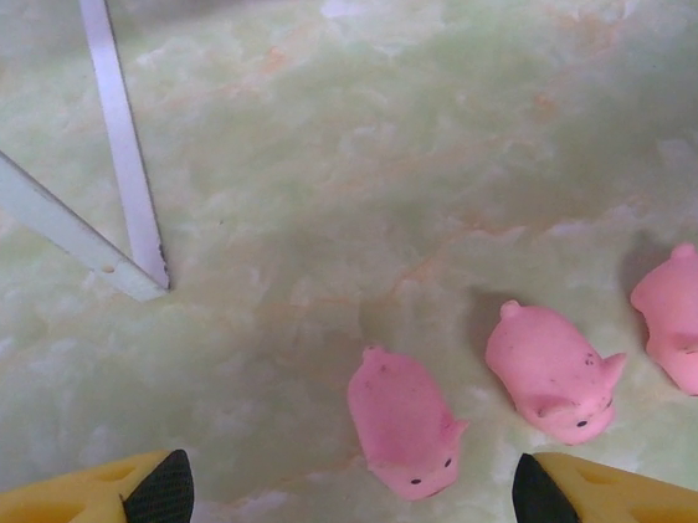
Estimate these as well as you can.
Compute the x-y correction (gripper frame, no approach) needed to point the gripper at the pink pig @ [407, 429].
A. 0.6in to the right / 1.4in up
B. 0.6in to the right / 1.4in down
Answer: B
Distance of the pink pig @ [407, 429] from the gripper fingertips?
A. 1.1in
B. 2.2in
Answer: B
